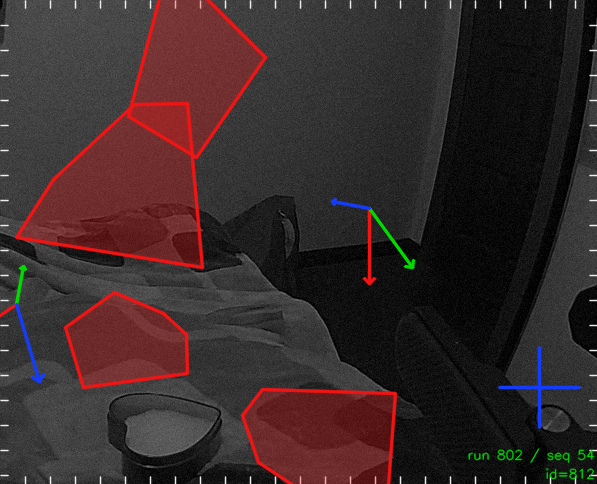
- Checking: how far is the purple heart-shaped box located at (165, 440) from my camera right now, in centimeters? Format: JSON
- {"estimate_cm": 39.6}
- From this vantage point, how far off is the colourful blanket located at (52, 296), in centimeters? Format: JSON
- {"estimate_cm": 57.2}
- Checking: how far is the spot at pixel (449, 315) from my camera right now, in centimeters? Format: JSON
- {"estimate_cm": 202.7}
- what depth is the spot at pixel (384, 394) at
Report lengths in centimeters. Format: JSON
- {"estimate_cm": 56.7}
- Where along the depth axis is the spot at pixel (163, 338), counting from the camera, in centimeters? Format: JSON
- {"estimate_cm": 56.2}
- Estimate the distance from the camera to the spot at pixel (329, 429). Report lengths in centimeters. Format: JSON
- {"estimate_cm": 47.7}
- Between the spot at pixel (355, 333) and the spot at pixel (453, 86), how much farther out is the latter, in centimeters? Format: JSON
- {"estimate_cm": 38.6}
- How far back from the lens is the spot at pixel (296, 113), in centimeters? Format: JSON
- {"estimate_cm": 188.1}
